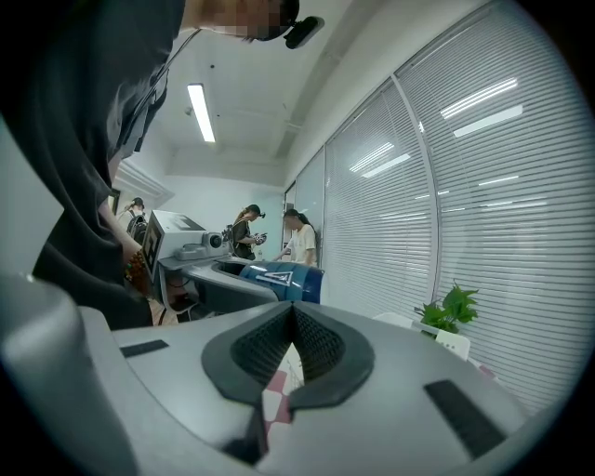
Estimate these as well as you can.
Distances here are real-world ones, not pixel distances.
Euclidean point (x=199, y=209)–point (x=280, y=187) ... 204 cm.
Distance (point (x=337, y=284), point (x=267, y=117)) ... 294 cm.
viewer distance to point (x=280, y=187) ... 346 cm.
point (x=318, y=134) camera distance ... 176 cm.
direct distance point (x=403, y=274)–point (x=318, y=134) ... 202 cm.
